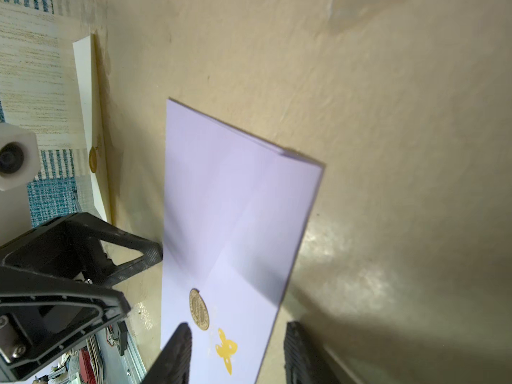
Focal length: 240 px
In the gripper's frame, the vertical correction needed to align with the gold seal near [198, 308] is 4.2 centimeters down.
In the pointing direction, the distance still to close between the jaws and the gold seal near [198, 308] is 5.3 centimeters.
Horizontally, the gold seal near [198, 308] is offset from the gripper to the left.
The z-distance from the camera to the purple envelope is 10.8 centimeters.
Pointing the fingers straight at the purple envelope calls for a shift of 0.0 centimeters right and 4.6 centimeters up.
